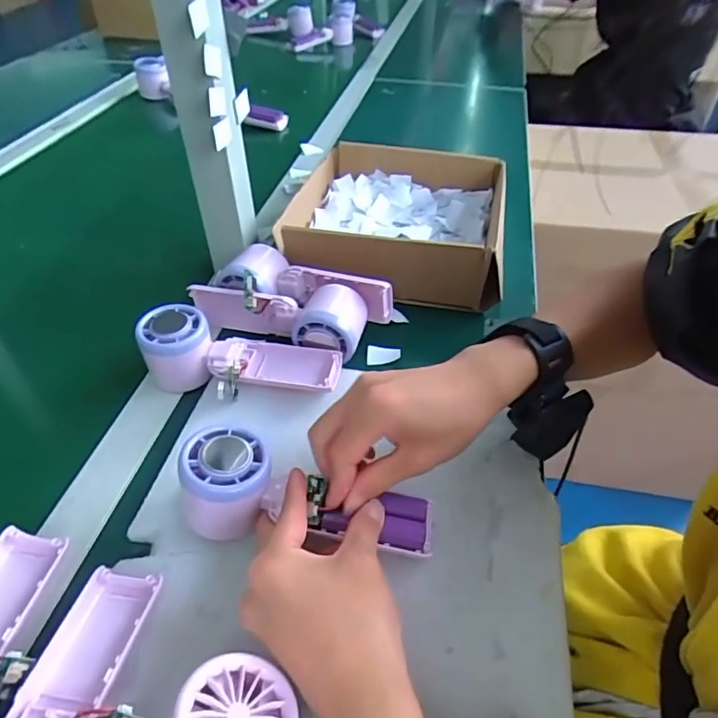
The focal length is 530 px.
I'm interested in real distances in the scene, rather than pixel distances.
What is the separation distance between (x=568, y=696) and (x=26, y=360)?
826 mm

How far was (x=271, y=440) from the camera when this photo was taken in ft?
1.35

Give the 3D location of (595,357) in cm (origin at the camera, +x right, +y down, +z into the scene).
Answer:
(17.9, -0.1, 39.9)

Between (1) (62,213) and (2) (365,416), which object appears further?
(1) (62,213)

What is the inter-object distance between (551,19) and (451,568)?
1942 mm

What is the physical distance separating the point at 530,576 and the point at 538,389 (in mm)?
122

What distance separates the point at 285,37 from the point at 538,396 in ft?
3.93

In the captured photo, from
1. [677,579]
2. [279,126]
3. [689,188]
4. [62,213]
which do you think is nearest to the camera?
[677,579]

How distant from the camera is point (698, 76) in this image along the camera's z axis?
4.592ft

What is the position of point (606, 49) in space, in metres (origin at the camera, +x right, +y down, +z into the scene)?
(0.695, -0.867, 1.494)

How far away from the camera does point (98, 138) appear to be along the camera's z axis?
40.28 inches

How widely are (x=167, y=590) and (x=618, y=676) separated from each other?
1.061 ft

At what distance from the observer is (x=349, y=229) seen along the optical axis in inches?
23.62

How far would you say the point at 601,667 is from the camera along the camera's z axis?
392mm

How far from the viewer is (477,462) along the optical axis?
15.50 inches

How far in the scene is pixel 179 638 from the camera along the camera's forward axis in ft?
0.99

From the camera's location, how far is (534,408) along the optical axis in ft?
1.20

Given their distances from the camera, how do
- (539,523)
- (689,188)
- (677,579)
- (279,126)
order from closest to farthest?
(539,523) → (677,579) → (279,126) → (689,188)

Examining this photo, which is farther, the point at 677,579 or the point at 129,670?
the point at 677,579

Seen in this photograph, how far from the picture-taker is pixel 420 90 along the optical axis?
1029 millimetres

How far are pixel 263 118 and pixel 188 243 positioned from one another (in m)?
0.42

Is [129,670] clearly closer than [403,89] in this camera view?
Yes

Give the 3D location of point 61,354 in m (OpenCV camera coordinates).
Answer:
(-0.499, -0.006, 0.897)
